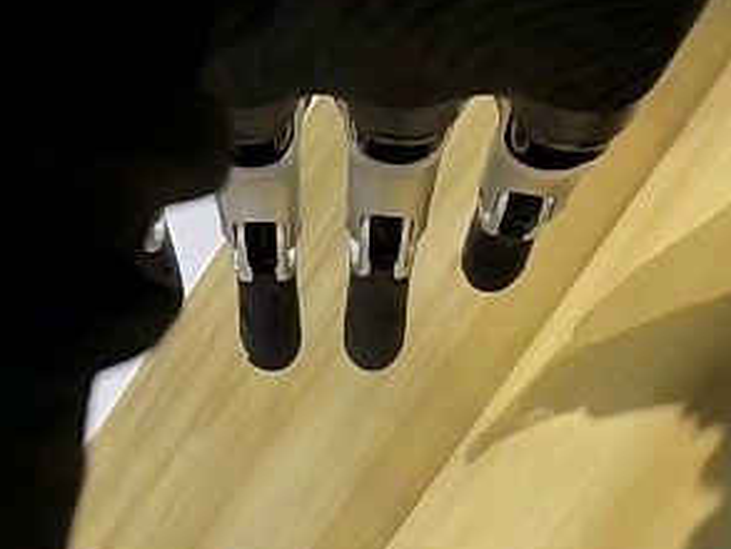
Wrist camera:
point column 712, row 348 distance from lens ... 0.08 m.
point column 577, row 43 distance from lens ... 0.07 m.
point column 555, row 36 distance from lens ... 0.06 m.
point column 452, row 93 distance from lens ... 0.07 m.
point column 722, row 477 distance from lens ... 0.06 m.
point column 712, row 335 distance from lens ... 0.08 m.
